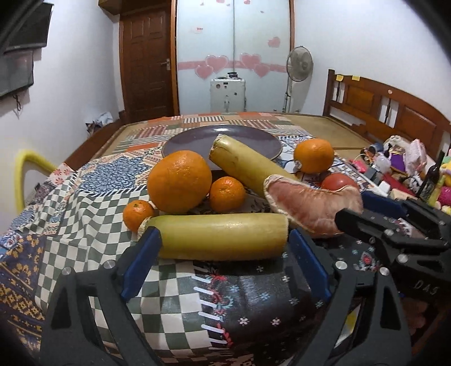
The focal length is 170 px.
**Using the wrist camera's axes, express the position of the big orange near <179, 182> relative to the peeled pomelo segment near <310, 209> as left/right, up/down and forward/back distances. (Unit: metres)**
left: 0.111 / up: 0.023 / forward: 0.011

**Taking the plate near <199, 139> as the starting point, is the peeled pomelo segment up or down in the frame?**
down

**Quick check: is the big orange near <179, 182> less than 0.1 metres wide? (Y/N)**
Y

